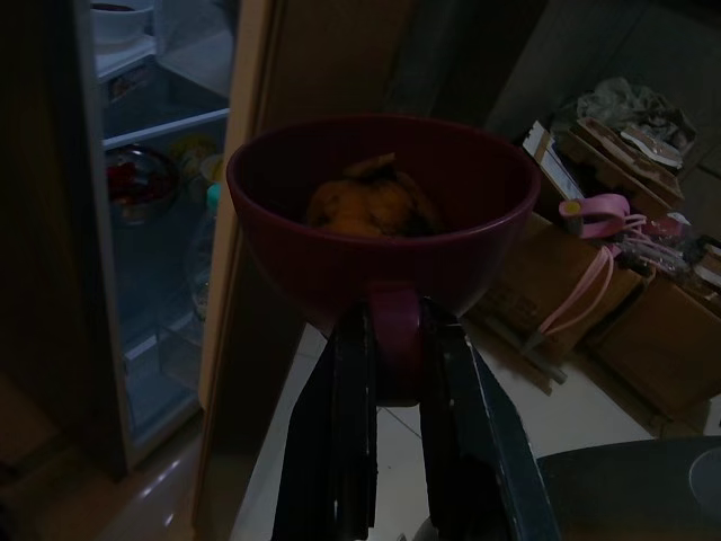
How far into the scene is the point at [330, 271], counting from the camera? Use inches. 4.4 inches.
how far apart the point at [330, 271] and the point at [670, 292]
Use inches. 42.5 inches.
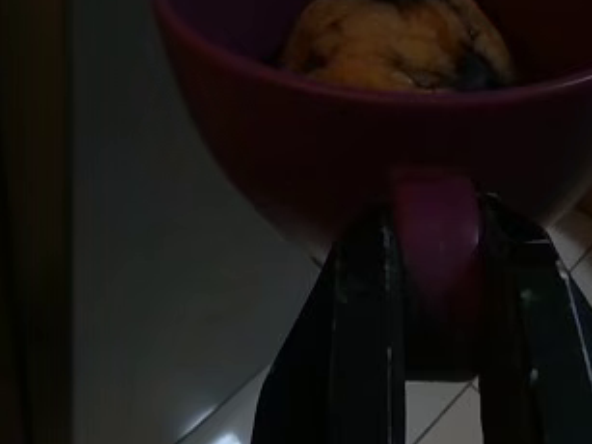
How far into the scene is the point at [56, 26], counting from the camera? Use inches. 12.0 inches.
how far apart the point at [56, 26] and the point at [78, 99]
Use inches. 1.6 inches.
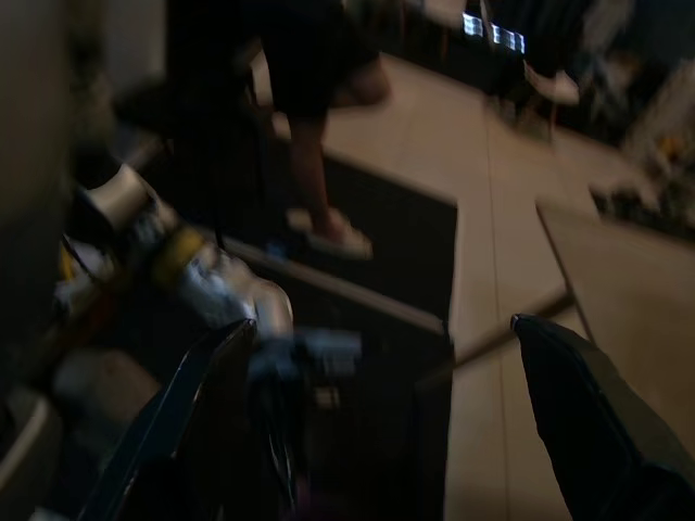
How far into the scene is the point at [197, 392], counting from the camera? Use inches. 3.0 inches.
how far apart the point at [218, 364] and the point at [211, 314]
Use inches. 13.0 inches.
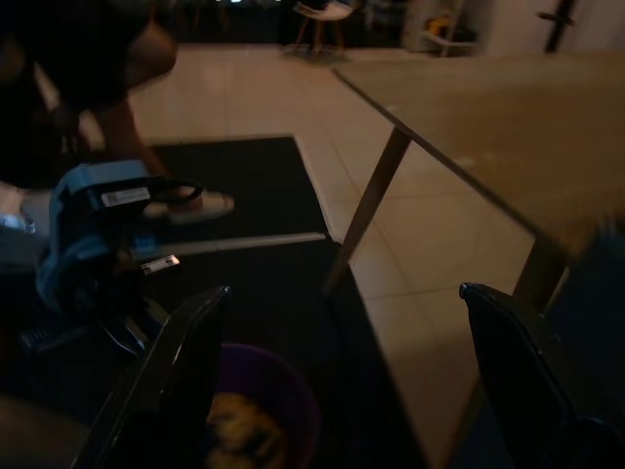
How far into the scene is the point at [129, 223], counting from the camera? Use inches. 11.0 inches.
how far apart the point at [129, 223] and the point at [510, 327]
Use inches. 10.3 inches.
